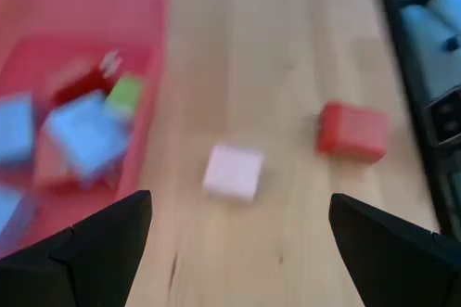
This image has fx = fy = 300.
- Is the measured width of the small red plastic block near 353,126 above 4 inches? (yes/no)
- No
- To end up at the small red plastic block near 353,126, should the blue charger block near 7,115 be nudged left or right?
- Right
